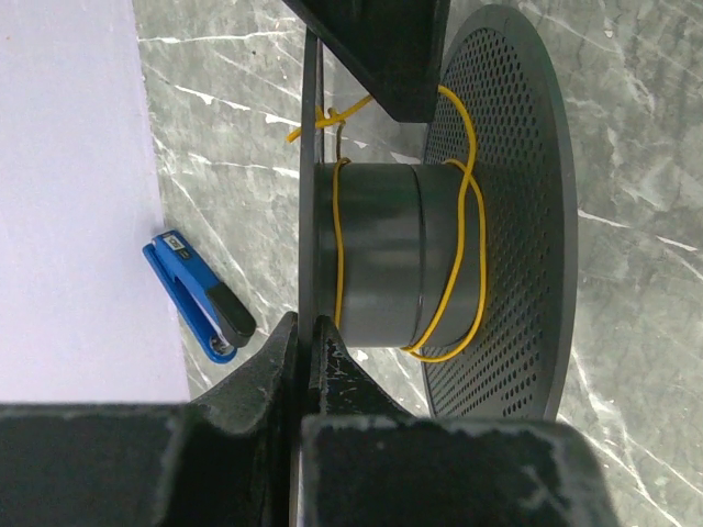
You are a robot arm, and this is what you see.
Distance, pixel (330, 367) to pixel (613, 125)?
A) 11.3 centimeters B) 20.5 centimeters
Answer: B) 20.5 centimeters
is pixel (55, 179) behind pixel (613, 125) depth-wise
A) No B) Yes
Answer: B) Yes
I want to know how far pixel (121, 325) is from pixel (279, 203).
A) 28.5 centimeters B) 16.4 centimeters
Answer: A) 28.5 centimeters
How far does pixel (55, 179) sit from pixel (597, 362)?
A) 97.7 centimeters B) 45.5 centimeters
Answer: B) 45.5 centimeters
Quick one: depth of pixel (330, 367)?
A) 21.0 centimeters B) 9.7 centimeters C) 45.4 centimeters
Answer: B) 9.7 centimeters
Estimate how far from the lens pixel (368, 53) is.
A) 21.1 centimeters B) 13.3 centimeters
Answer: B) 13.3 centimeters
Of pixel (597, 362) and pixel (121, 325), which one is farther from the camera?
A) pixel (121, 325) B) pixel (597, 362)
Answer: A) pixel (121, 325)
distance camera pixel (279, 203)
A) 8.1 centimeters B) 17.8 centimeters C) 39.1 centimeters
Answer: C) 39.1 centimeters
